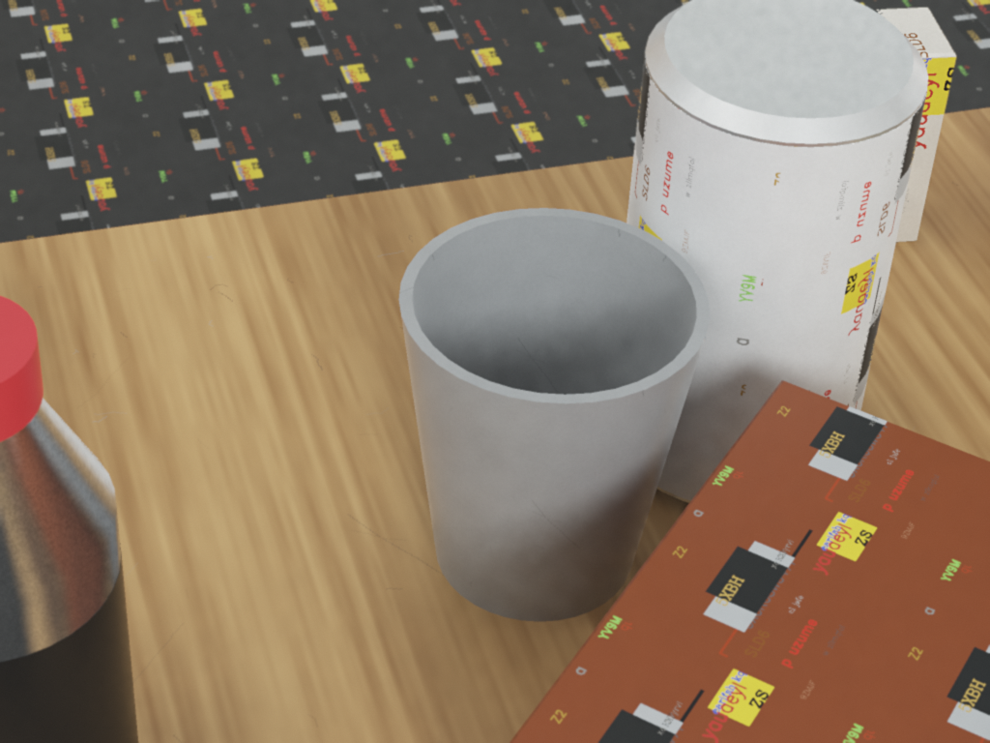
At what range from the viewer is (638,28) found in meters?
2.49

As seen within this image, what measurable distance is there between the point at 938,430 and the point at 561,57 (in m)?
1.88

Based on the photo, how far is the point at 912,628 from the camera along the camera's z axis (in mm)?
444

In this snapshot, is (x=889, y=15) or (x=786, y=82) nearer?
(x=786, y=82)

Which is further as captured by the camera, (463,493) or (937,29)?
(937,29)

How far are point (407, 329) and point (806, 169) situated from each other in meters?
0.10

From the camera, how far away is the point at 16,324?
0.39 meters

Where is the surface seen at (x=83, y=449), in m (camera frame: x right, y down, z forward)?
(-0.078, 0.015, 0.417)

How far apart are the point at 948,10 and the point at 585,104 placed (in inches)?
19.23

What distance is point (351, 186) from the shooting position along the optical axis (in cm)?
222.9

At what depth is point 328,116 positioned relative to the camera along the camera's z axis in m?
2.32

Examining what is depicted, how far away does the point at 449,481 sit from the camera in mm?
509

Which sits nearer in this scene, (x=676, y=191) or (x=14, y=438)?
(x=14, y=438)

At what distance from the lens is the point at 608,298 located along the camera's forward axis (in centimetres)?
53.3

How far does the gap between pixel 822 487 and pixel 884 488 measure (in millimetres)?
14

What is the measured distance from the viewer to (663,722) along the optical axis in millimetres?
423

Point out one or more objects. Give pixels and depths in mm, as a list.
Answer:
- can (774, 197): 496 mm

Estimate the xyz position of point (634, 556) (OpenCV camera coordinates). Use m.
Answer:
(0.035, 0.046, 0.543)
